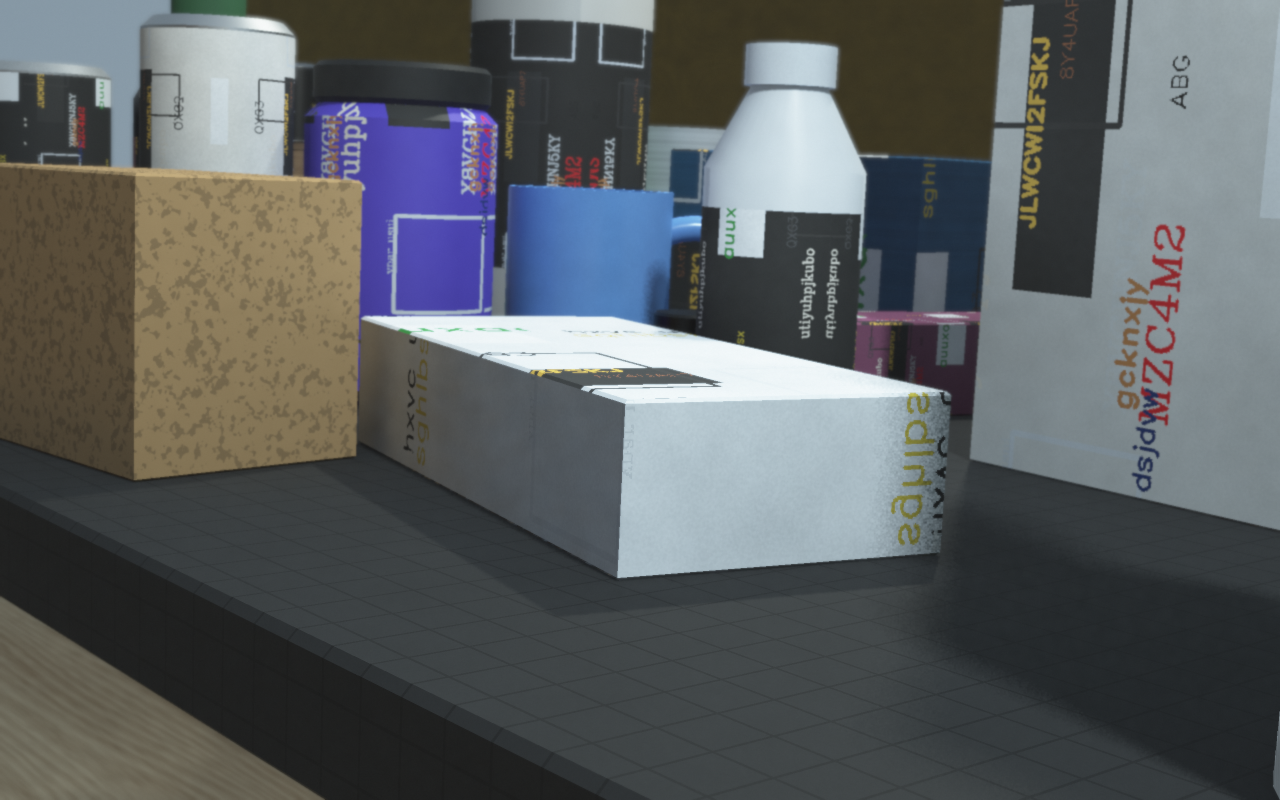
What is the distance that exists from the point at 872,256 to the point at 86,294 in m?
0.418

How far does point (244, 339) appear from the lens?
46.2cm

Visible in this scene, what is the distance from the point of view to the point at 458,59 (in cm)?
507.3

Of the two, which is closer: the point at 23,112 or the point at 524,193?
the point at 524,193

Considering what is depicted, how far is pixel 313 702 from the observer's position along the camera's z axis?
307 mm

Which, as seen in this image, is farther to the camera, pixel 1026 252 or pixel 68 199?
pixel 1026 252

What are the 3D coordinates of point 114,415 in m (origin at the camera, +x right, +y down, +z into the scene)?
(-0.141, 0.004, 0.449)

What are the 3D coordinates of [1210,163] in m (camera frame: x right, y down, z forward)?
(0.158, -0.065, 0.461)

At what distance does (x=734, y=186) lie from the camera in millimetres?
530

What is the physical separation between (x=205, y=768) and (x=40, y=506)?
65.91 inches

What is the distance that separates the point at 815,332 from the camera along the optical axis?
532 mm

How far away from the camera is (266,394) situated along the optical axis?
0.470 meters

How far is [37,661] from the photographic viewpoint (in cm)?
237.2

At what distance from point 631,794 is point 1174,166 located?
0.303 meters

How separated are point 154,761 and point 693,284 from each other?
1389 mm

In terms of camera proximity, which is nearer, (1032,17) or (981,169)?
(1032,17)

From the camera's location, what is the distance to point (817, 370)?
42.8cm

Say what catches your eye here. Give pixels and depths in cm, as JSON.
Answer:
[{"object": "bottle", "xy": [784, 214], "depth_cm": 52.5}]
